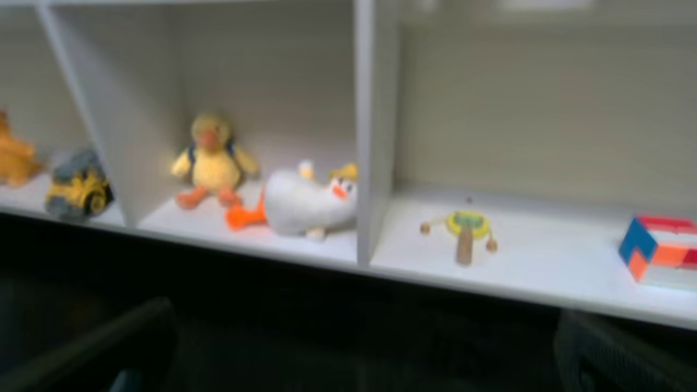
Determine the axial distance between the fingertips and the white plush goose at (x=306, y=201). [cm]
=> 28.3
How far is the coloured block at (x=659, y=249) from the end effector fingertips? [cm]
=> 37.7
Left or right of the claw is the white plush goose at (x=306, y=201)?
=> left
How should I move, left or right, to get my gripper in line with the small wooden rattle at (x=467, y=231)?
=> right
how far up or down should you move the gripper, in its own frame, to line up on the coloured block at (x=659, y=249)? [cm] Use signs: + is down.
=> 12.7
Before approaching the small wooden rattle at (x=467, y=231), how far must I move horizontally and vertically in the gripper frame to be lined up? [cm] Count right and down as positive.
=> 13.9, 16.2
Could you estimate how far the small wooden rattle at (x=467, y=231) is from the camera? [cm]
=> 42.5
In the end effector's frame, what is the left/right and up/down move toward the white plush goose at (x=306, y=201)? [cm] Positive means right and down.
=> -5.1, 12.2
